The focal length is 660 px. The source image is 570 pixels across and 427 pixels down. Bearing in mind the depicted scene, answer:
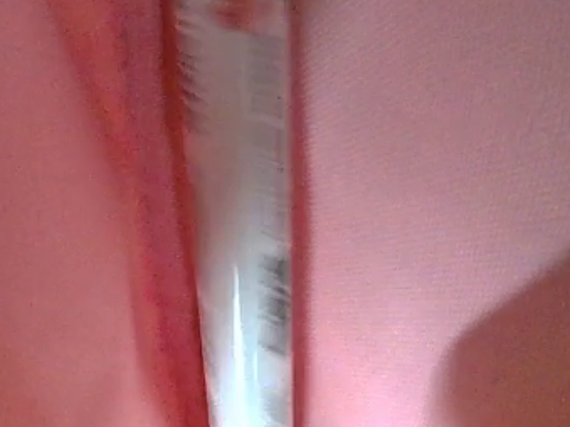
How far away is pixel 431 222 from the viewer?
3.44 inches

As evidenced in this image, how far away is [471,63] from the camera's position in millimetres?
81

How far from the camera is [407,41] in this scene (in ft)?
0.27

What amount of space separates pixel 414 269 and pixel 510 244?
13 millimetres

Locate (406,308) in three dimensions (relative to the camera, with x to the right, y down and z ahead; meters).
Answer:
(0.017, 0.013, 0.093)

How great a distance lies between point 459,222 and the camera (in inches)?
3.37

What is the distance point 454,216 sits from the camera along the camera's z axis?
0.281 feet

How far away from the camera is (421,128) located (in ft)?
0.28

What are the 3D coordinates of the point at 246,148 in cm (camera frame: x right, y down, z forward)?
(-0.5, -0.8, 8.2)

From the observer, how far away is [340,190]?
9.1 centimetres

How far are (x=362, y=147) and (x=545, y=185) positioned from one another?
23 mm

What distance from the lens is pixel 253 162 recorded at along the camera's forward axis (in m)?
0.08

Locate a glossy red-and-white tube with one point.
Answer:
(234, 187)
